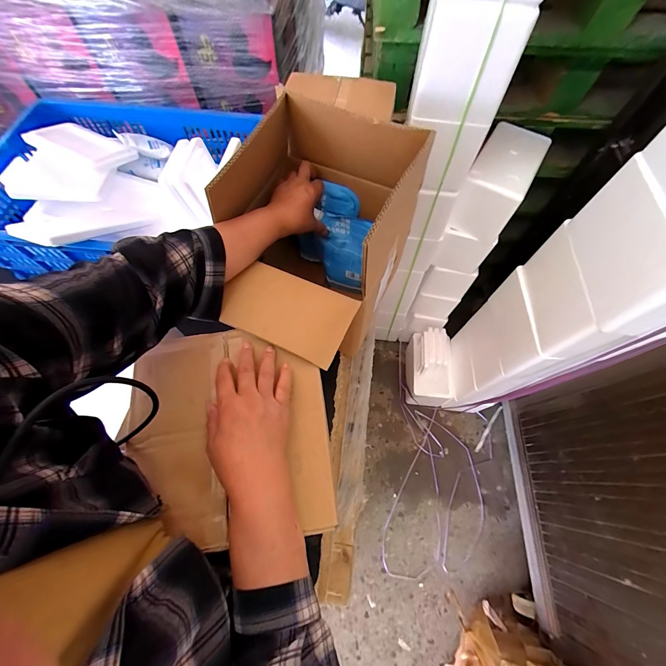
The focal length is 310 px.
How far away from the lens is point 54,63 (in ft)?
2.986

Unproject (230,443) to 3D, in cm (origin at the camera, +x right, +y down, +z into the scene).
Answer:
(-10.6, 11.5, 32.0)

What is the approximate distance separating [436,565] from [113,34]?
6.475 feet

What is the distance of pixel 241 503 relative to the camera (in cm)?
30.0

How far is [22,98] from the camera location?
40.24 inches

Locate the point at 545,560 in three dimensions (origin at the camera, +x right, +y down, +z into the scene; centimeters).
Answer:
(65.5, 70.0, 95.1)

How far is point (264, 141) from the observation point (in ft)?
1.554

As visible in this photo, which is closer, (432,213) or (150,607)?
(150,607)

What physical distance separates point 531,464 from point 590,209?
805 mm

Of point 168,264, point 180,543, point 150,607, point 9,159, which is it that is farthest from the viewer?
point 9,159

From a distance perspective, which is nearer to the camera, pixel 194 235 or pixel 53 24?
pixel 194 235

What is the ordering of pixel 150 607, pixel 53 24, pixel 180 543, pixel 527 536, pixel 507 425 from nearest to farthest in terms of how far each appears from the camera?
pixel 150 607
pixel 180 543
pixel 53 24
pixel 527 536
pixel 507 425

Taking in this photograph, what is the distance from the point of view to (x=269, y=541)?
0.963 ft

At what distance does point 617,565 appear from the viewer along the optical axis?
0.717 meters

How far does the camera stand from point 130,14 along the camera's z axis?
79.8 centimetres

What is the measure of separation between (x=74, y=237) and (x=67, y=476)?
47.6 cm

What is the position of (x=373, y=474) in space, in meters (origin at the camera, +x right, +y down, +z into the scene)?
(0.173, 0.602, 1.312)

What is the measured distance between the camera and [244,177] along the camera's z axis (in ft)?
1.523

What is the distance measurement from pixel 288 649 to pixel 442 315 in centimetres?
113.6

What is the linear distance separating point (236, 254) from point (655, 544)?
99.3cm

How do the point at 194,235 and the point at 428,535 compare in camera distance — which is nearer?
the point at 194,235

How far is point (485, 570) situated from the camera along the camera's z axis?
1.146m

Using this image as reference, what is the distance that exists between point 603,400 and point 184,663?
960 millimetres
